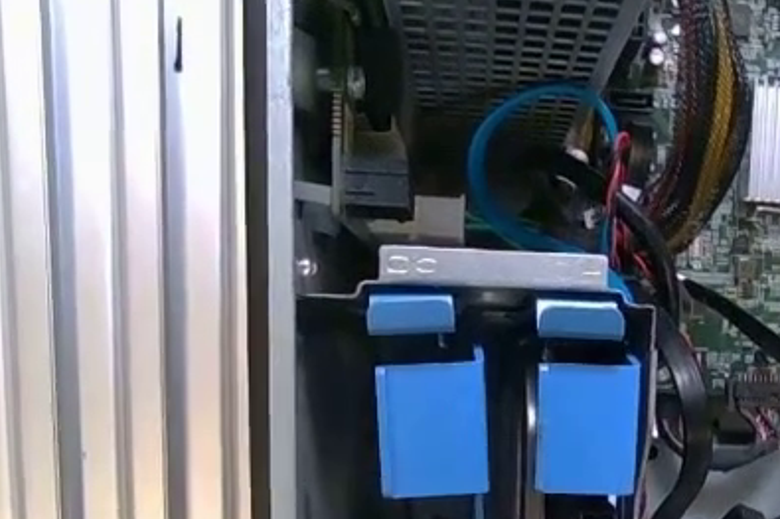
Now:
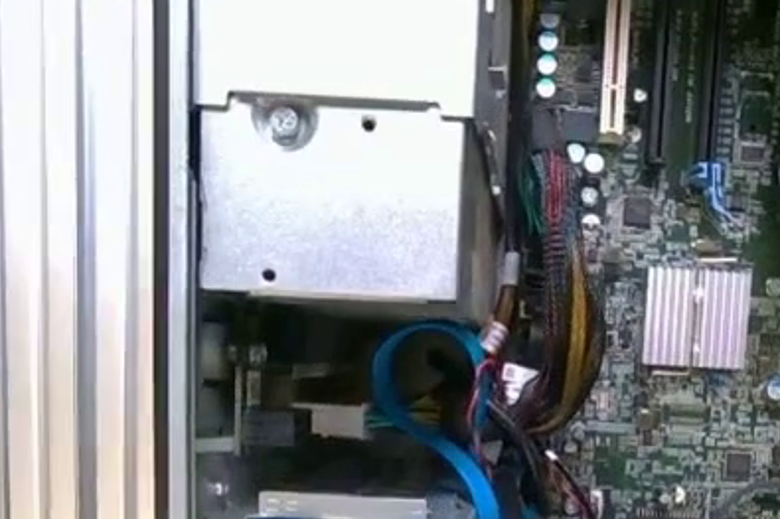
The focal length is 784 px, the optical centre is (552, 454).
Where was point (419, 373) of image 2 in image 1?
[513, 180]
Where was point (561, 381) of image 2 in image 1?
[693, 181]
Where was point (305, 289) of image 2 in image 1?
out of view
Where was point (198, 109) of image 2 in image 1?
out of view
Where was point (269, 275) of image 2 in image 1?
out of view
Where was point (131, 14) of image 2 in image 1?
out of view
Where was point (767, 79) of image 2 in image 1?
out of view
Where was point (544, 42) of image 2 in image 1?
out of view
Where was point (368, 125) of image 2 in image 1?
out of view
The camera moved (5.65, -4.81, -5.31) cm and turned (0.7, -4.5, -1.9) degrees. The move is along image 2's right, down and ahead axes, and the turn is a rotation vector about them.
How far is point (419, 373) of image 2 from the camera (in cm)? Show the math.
In image 1: (513, 180)
Lens distortion: small
Without the rotation = (513, 180) rotated by (-0.7, 4.5, 1.9) degrees = (584, 191)
Shift in y = 191 − 373 = -182 px
Pixels from centre = 191 − 454 = -263 px
Depth = (focal length × move down − pixels from centre × move ahead) ÷ shift = (784 × (-4.81) − (-263) × (-5.31)) ÷ (-182) = (-3771.04 − 1396.53) ÷ (-182) = -5167.57 ÷ (-182) = 28.4 cm
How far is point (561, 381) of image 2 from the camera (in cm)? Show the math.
In image 1: (693, 181)
Lens distortion: small
Without the rotation = (693, 181) rotated by (-0.7, 4.5, 1.9) degrees = (766, 193)
Shift in x = 766 − 561 = 205 px
Pixels from centre = 766 − 552 = 214 px
Depth = (focal length × move right − pixels from centre × move ahead) ÷ shift = (784 × 5.65 − 214 × (-5.31)) ÷ 205 = (4429.6 − (-1136.34)) ÷ 205 = 5565.94 ÷ 205 = 27.2 cm
